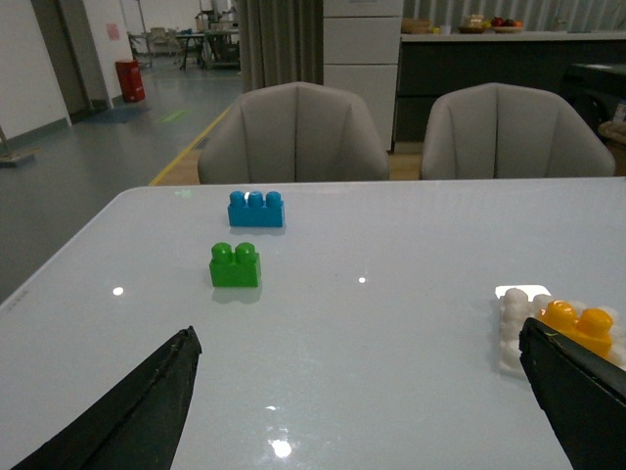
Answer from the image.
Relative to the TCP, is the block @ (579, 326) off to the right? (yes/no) Yes
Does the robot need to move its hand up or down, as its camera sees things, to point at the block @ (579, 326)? Down
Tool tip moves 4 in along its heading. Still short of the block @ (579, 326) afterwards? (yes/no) Yes
